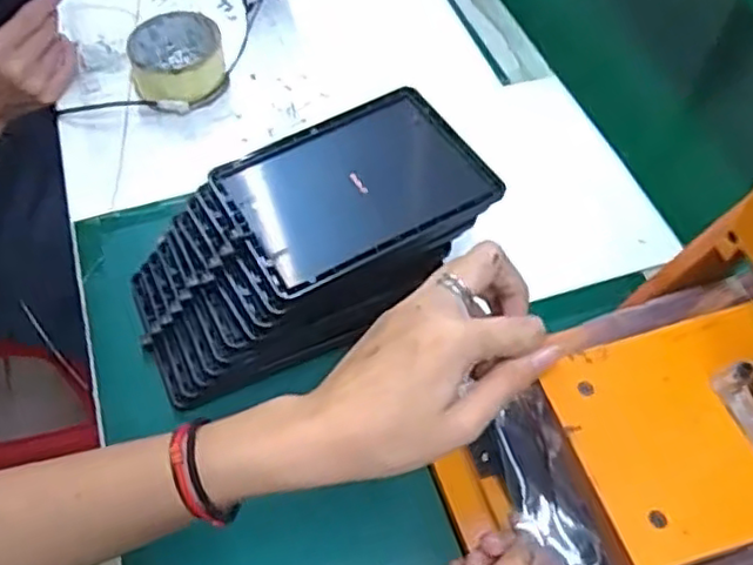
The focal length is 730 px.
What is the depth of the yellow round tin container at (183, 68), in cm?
67.1
